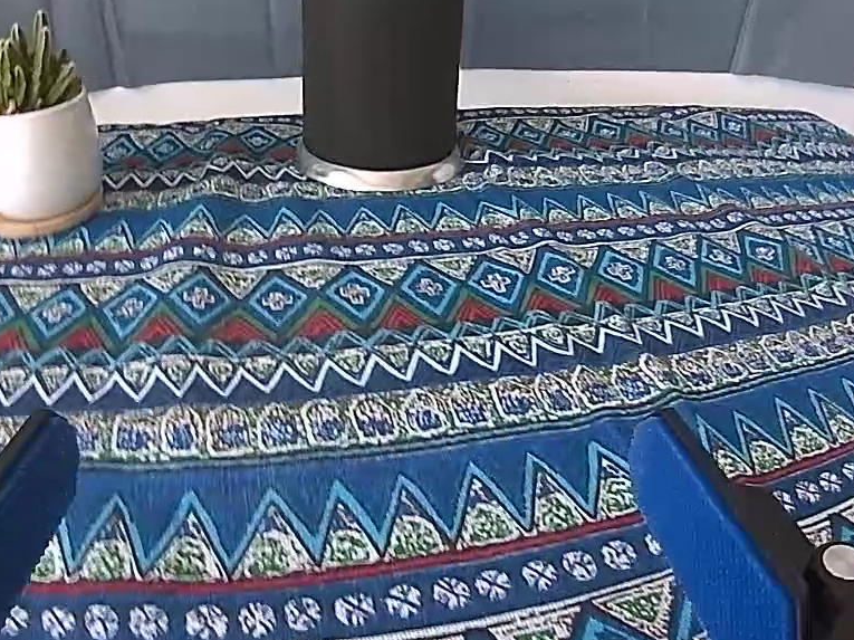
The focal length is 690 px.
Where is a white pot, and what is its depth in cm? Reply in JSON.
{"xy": [36, 144], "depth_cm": 35.2}
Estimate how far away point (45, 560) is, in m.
0.186
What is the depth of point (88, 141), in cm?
38.4
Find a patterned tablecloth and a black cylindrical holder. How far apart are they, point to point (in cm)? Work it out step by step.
Patterned tablecloth: pixel (354, 345), depth ≈ 29.3 cm
Black cylindrical holder: pixel (384, 55), depth ≈ 40.7 cm
Offset in the image plane ≈ 15.5 cm
Depth offset = 40.7 - 29.3 = 11.4 cm
Total distance = √(offset in the image plane² + depth offset²) = √(15.5² + 11.4²) = 19.2 cm
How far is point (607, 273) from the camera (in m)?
0.349
